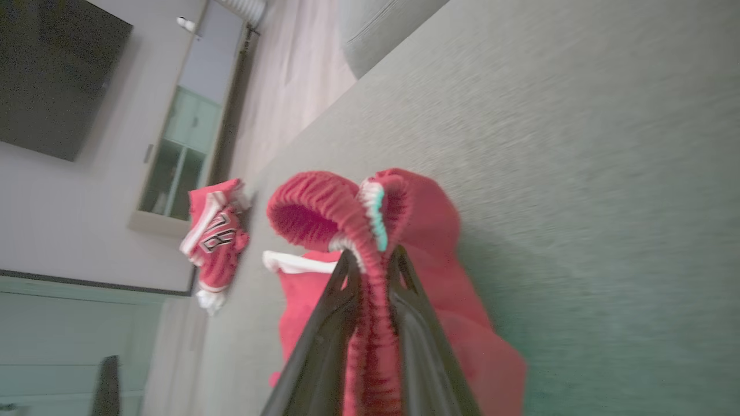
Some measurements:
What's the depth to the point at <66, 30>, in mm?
1802 millimeters.
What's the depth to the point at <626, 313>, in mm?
118 millimeters.
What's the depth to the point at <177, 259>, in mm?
2111 millimeters.
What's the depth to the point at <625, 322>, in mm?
118 millimeters.
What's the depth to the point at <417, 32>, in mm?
294 millimeters.
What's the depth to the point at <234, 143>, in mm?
2329 millimeters.
